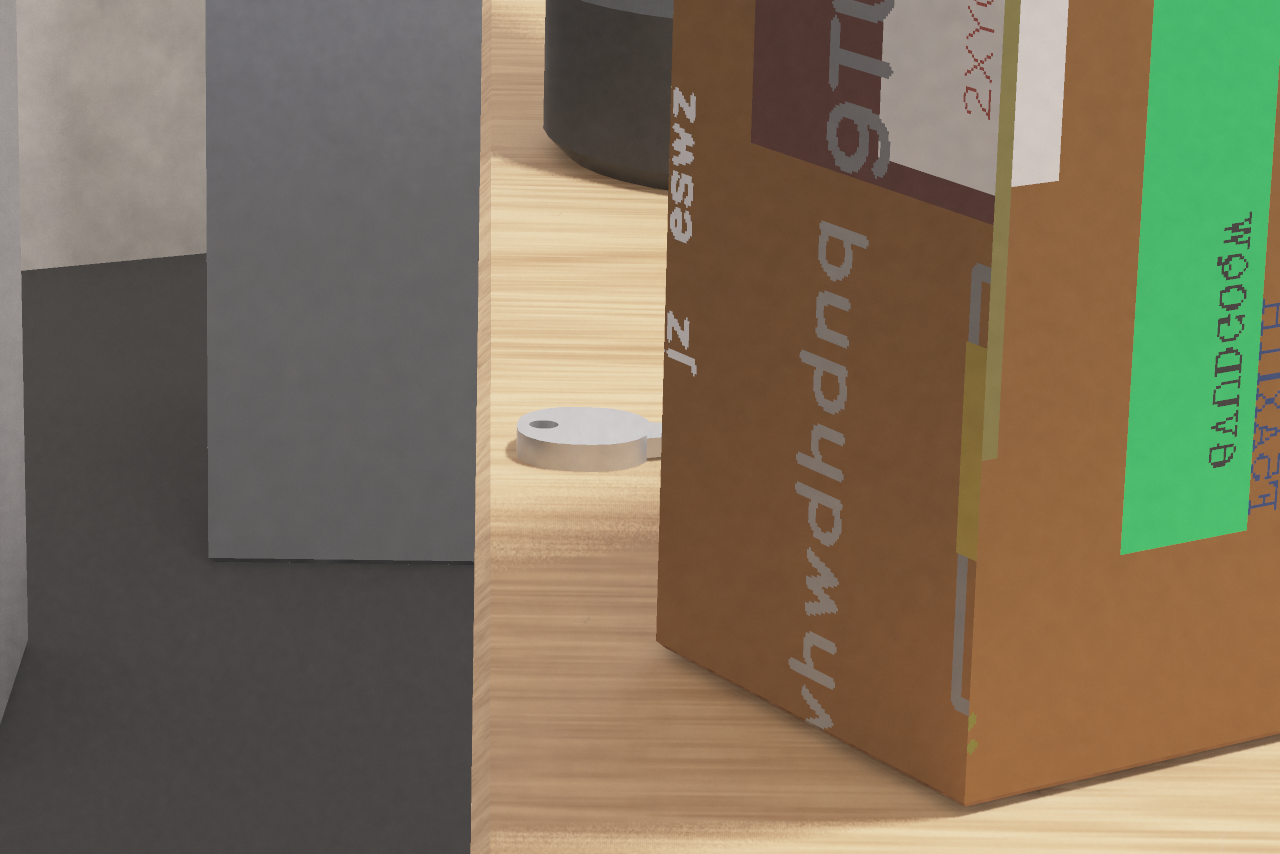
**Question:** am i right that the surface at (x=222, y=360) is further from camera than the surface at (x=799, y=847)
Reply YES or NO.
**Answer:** YES

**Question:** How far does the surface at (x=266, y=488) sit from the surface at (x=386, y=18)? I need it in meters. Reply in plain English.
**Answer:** The surface at (x=266, y=488) lies at a distance from the surface at (x=386, y=18) of about 0.32 metres.

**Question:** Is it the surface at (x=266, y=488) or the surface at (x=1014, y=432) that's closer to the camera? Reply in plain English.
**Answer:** Comparing how far the surface at (x=266, y=488) and the surface at (x=1014, y=432) are from the camera, the nearer is the surface at (x=1014, y=432).

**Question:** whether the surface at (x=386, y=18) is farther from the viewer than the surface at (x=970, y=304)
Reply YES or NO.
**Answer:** YES

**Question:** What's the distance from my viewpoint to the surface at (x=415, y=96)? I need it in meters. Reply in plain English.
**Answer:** Along the camera's viewing axis, the surface at (x=415, y=96) is 2.62 metres out.

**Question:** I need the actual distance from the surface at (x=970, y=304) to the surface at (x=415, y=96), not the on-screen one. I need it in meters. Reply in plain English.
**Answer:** In the real scene, the surface at (x=970, y=304) and the surface at (x=415, y=96) are separated by 2.22 metres, point to point.

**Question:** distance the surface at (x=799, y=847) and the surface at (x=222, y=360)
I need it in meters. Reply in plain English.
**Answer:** As the crow flies, the surface at (x=799, y=847) to the surface at (x=222, y=360) is 2.26 metres.

